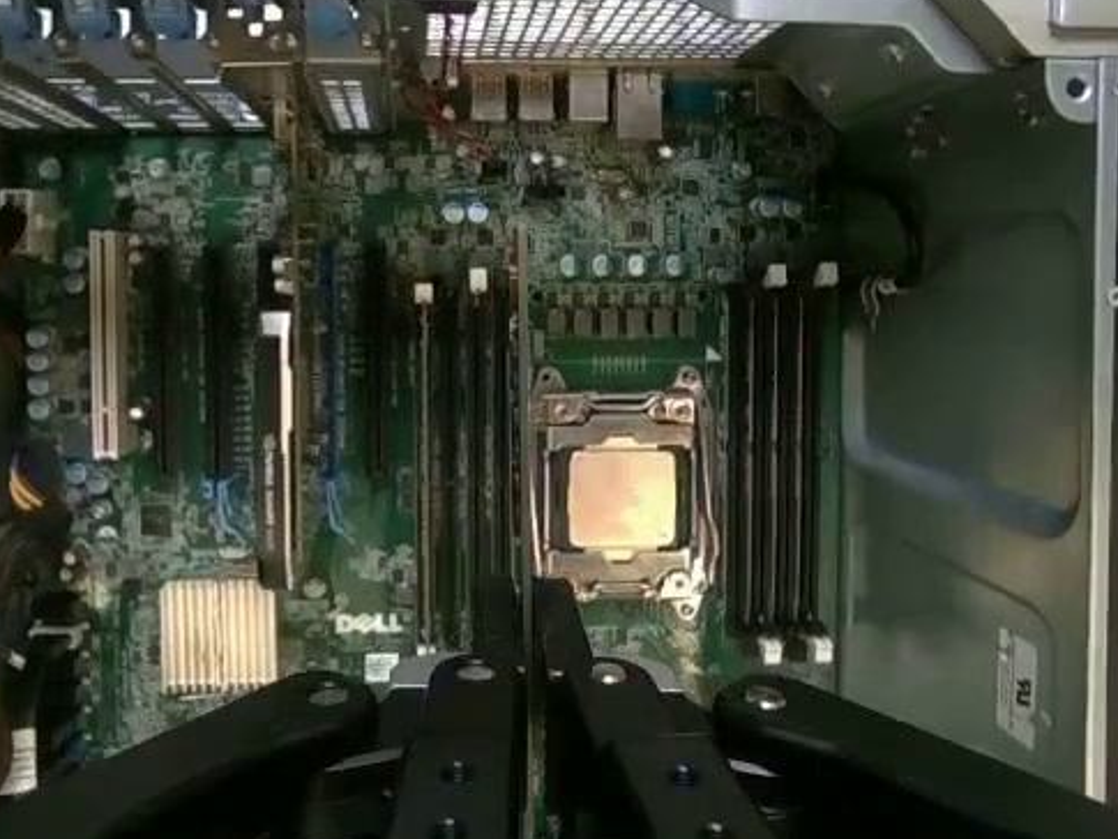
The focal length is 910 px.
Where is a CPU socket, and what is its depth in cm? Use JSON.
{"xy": [625, 524], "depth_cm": 35.7}
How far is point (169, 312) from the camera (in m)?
0.348
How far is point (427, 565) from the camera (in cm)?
35.6
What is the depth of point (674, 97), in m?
0.351
